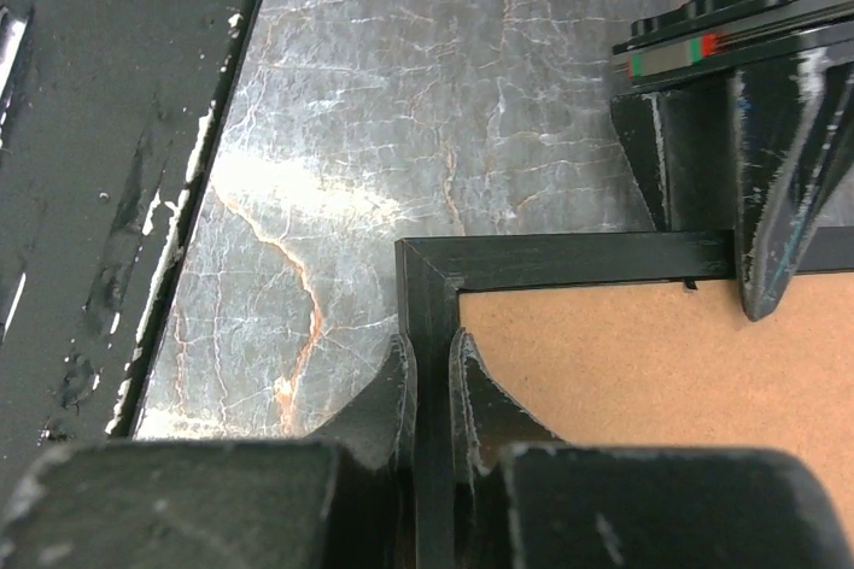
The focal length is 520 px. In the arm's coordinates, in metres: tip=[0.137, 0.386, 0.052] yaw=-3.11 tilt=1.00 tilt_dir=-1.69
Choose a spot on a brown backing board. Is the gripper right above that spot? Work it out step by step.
Brown backing board: pixel (638, 363)
Where the gripper would land: (409, 342)
Gap right in the image ≈ 0.069 m
Gap up in the image ≈ -0.006 m
Image right, in the arm's axes = (cos(yaw), sin(yaw)) = (cos(-3.11), sin(-3.11)) = (-1.000, -0.032)
Image up, in the arm's axes = (-sin(yaw), cos(yaw)) = (0.032, -1.000)
Move = gap right × image right + gap up × image up = 0.069 × (-1.000, -0.032) + (-0.006) × (0.032, -1.000) = (-0.069, 0.004) m
Goal = tip + move = (0.137, 0.386) + (-0.069, 0.004) = (0.068, 0.390) m
Length of the move = √((-0.069)² + 0.004²) = 0.069 m
Lined up (within 0.02 m)? 0.069 ≥ 0.02, so no
